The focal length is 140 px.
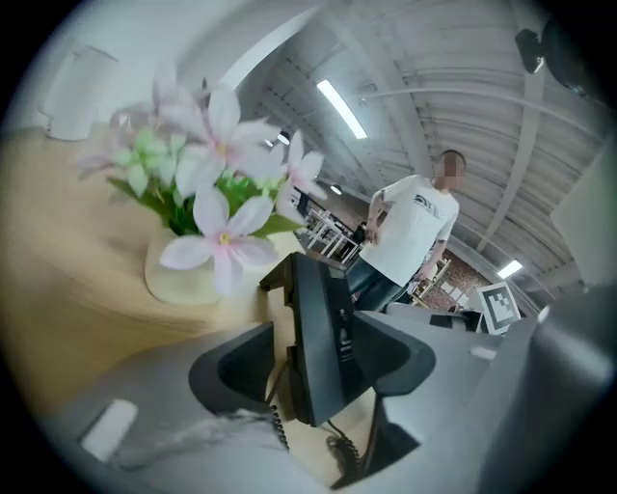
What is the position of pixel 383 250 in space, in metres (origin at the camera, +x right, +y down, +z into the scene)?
(0.469, 0.046, 0.886)

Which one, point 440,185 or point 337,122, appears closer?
point 440,185

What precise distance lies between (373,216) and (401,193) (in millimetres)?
260

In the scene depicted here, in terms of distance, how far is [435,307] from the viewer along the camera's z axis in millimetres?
3078

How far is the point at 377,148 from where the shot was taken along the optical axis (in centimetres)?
299.5

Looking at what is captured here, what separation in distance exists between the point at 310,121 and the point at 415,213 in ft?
15.175

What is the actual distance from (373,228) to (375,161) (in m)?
3.833

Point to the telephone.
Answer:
(319, 337)

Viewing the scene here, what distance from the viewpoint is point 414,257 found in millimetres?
812

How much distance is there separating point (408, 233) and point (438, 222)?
22.4cm

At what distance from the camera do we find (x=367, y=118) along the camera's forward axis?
2.249 m

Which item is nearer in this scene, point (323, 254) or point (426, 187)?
point (426, 187)

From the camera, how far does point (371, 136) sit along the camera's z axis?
2.733 meters

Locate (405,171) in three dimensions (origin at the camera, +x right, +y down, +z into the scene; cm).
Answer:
(231.8, -177.1, 299.2)

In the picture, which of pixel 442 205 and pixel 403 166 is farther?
pixel 403 166

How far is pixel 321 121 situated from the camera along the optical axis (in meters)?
3.322

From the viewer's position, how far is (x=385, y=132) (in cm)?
232.3

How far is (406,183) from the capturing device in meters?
0.858
